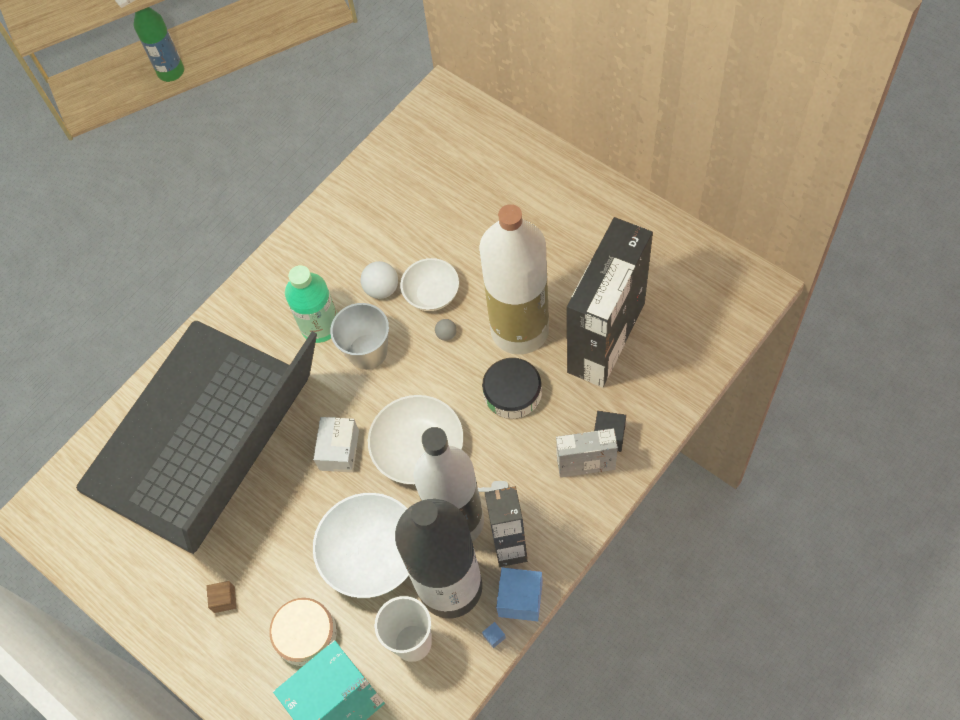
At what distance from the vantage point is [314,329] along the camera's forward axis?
68.17 inches

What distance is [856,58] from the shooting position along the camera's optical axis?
4.382 feet

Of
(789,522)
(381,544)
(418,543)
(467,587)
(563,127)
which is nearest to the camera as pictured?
(418,543)

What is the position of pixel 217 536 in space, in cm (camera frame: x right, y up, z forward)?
(-36.8, -24.7, 164.8)

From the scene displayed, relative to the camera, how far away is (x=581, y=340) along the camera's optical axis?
1.603 metres

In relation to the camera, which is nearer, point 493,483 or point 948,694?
point 493,483

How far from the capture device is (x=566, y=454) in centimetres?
157.5

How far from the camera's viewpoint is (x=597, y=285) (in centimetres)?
154.7

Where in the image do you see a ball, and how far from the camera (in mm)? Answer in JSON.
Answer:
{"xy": [379, 280], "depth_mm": 1750}

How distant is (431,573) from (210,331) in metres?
0.609

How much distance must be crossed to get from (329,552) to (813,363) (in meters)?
1.464

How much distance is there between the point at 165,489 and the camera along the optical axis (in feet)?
5.483

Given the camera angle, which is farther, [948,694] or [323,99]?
[323,99]

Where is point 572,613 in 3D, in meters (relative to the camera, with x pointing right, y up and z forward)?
(0.194, -0.531, 2.464)

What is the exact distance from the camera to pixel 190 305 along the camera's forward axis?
285.8 centimetres

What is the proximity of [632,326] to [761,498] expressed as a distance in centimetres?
96.2

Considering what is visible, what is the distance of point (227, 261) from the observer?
9.533 ft

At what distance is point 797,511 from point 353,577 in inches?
49.61
